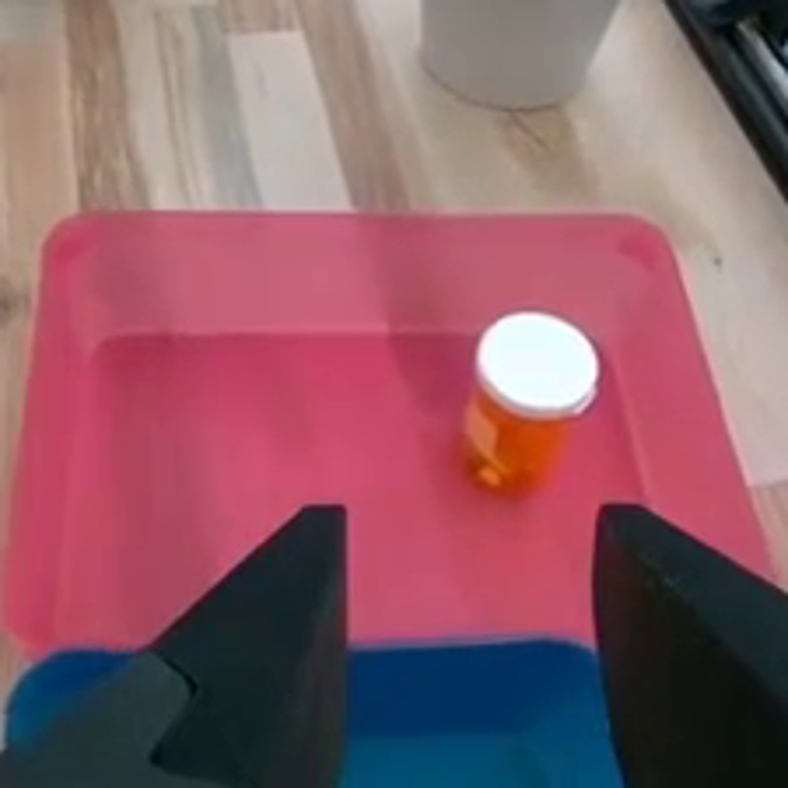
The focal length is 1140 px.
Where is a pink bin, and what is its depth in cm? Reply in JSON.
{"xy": [253, 337], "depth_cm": 52.9}
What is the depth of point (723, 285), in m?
0.589
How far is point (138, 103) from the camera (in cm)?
65.8
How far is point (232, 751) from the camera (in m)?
0.064
